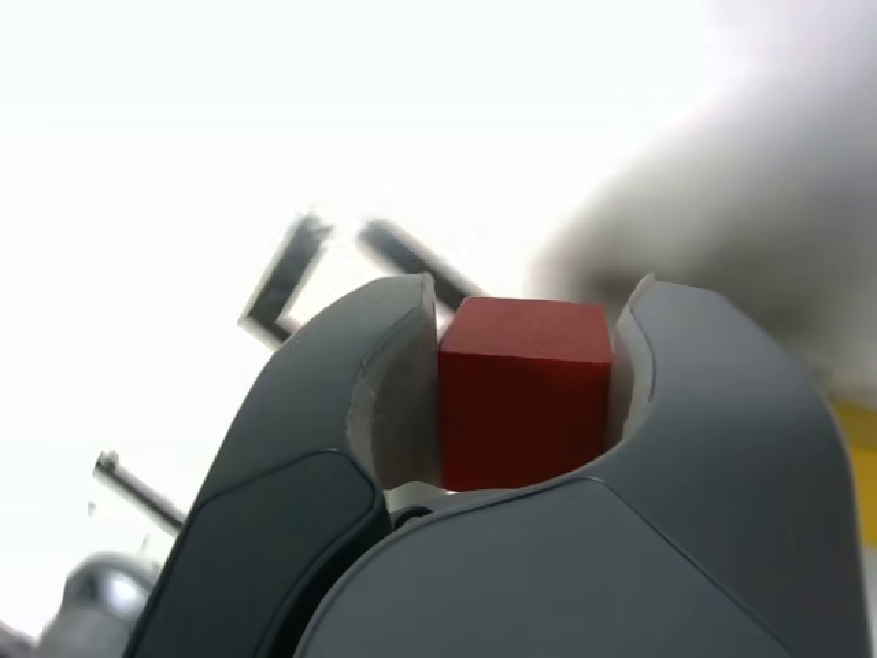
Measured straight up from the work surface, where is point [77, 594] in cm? approx. 1.7 centimeters
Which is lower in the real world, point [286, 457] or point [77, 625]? point [77, 625]
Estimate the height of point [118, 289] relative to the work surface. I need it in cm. approx. 0.0 centimeters
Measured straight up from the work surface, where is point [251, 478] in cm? approx. 18.1 centimeters
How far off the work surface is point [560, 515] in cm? approx. 18.3 centimeters
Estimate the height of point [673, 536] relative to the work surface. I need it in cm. approx. 18.3 centimeters
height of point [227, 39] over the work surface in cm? approx. 0.0 centimeters
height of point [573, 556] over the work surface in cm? approx. 18.8 centimeters
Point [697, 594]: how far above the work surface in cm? approx. 18.9 centimeters
